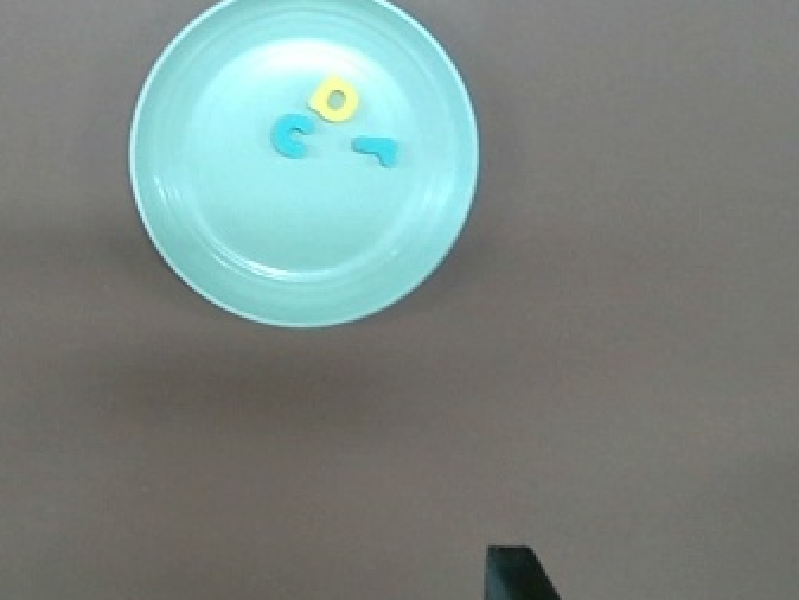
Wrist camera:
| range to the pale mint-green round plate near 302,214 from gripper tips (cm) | 38.7 |
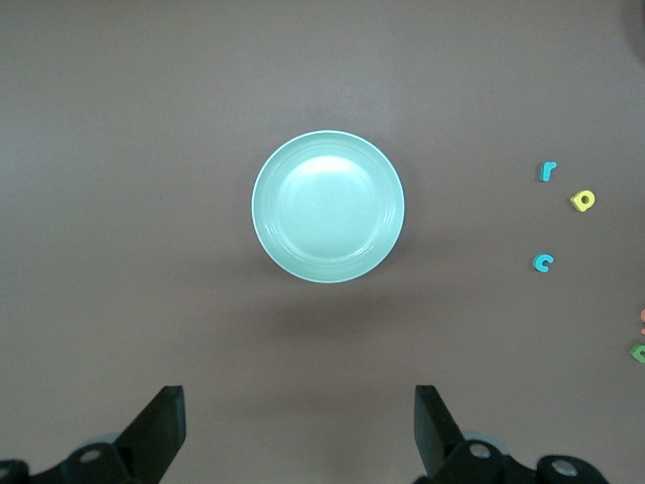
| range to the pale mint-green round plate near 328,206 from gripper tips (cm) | 37.6 |
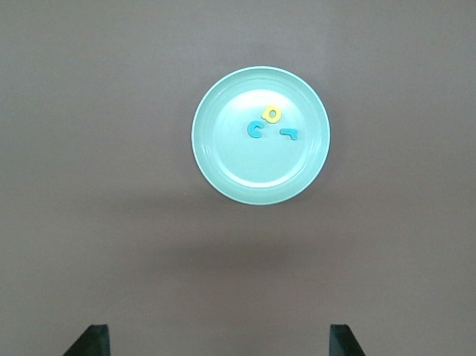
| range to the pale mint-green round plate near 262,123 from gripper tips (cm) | 41.6 |
